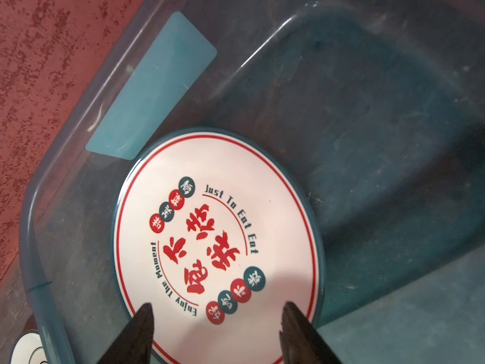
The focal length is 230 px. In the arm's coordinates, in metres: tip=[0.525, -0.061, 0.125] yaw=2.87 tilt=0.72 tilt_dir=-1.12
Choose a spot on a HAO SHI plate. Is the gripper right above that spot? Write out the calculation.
HAO SHI plate: at (215, 233)
Spot straight below the gripper: (274, 263)
Offset right in the image ~ -0.051 m
Offset up in the image ~ 0.017 m
Image right, in the arm's axes = (cos(yaw), sin(yaw)) = (cos(2.87), sin(2.87)) = (-0.963, 0.268)
Image up, in the arm's axes = (-sin(yaw), cos(yaw)) = (-0.268, -0.963)
Move = offset right * image right + offset up * image up = -0.051 * (-0.963, 0.268) + 0.017 * (-0.268, -0.963) = (0.045, -0.030) m
New position = tip + move = (0.525, -0.061) + (0.045, -0.030) = (0.570, -0.091) m
Length of the move = sqrt(0.045**2 + (-0.030)**2) = 0.054 m
Lined up (within 0.02 m)? 0.054 >= 0.02, so no
